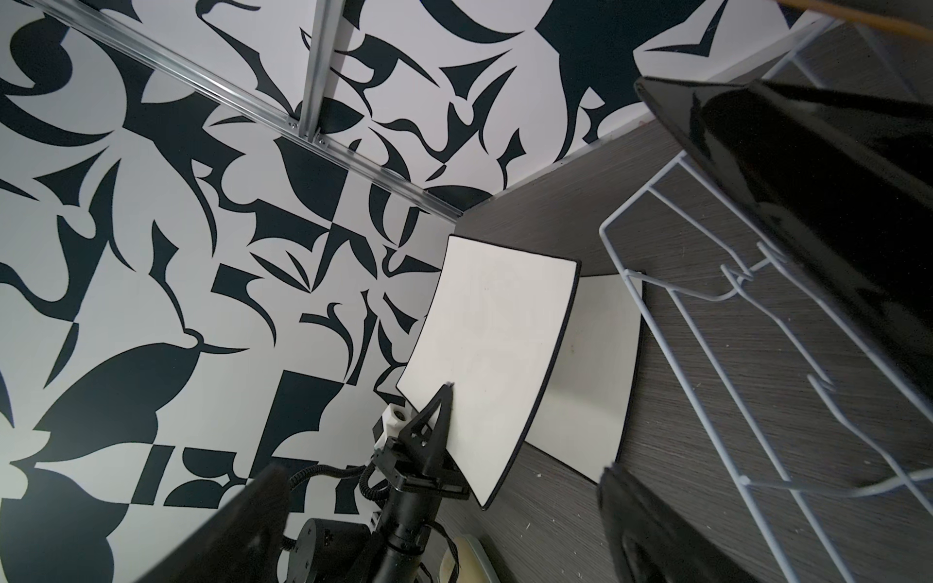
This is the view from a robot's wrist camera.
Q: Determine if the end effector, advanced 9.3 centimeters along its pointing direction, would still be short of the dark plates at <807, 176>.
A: no
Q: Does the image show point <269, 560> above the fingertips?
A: no
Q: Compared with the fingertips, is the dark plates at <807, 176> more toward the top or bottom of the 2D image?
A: top
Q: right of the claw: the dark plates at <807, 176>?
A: yes
